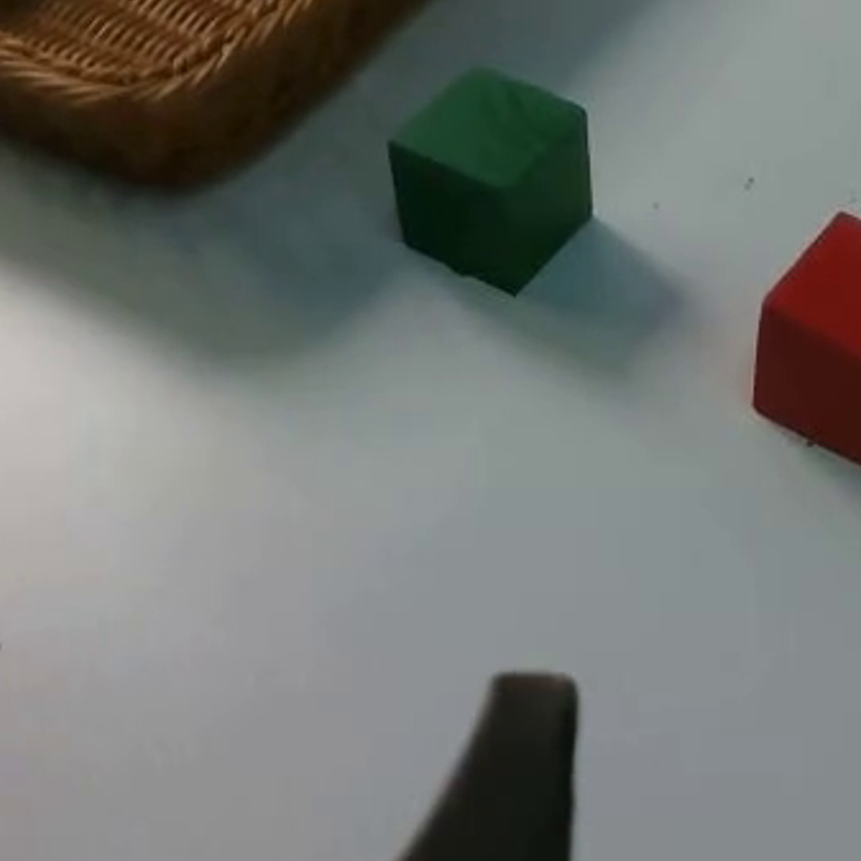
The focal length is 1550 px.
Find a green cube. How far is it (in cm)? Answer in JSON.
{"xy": [491, 159], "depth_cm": 51.3}
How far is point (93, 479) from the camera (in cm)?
49.7
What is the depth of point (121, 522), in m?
0.486
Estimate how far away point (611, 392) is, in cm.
51.4
